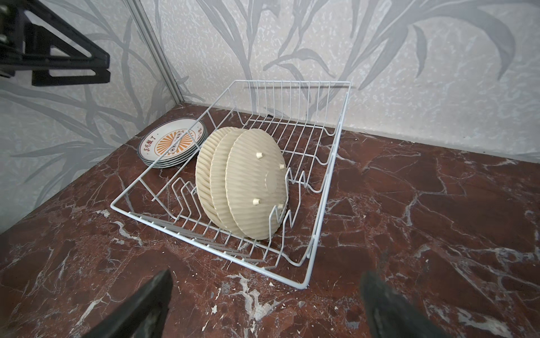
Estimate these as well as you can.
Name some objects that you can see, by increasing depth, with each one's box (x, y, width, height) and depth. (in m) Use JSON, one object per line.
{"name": "beige ribbed plate", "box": [210, 128, 37, 109], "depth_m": 0.278}
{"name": "beige ribbed plate", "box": [195, 127, 43, 100], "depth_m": 0.296}
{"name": "beige ribbed plate", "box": [225, 129, 62, 111], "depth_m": 0.306}
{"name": "white patterned plate", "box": [138, 118, 67, 44], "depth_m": 0.589}
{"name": "white wire dish rack", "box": [111, 80, 240, 209], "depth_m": 0.619}

